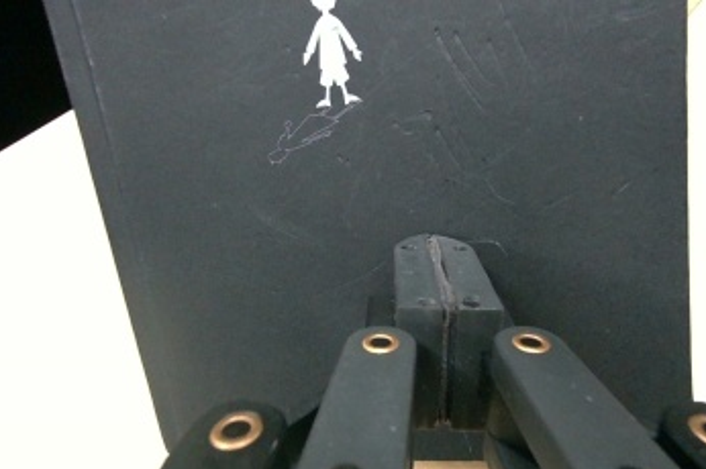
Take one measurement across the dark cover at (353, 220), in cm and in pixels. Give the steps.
Physical size ≈ 15.5 cm
Endpoints: (107, 223), (685, 216)
Apparent size = √((685 - 107)² + (223 - 216)²) = 578 px
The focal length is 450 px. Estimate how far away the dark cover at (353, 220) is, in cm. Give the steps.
Depth = focal length × physical size / apparent size = 450 × 15.5 / 578 = 12.1 cm
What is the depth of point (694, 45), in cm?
24.9
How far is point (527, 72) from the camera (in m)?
0.105
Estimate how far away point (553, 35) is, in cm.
10.2
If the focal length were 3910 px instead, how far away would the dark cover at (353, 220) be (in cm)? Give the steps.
Depth = focal length × physical size / apparent size = 3910 × 15.5 / 578 = 104.9 cm
